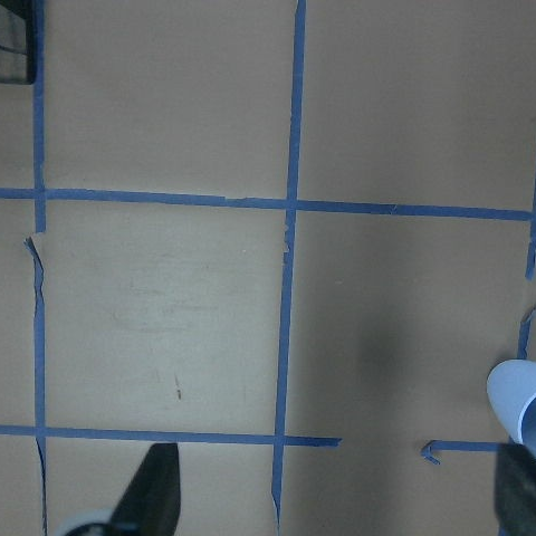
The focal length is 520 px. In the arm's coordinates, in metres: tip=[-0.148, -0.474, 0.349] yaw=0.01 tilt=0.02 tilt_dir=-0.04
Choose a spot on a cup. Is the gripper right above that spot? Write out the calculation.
Cup: pixel (532, 395)
Spot straight below the gripper: (299, 289)
Gap right in the image ~ 0.187 m
Gap up in the image ~ -0.075 m
Image right, in the arm's axes = (cos(yaw), sin(yaw)) = (cos(0.01), sin(0.01)) = (1.000, 0.010)
Image up, in the arm's axes = (-sin(yaw), cos(yaw)) = (-0.010, 1.000)
Move = gap right * image right + gap up * image up = 0.187 * (1.000, 0.010) + (-0.075) * (-0.010, 1.000) = (0.188, -0.073) m
Goal = tip + move = (-0.148, -0.474) + (0.188, -0.073) = (0.040, -0.547) m
Distance to move = sqrt(0.188**2 + (-0.073)**2) = 0.202 m
Lined up (within 0.02 m)? 0.202 >= 0.02, so no
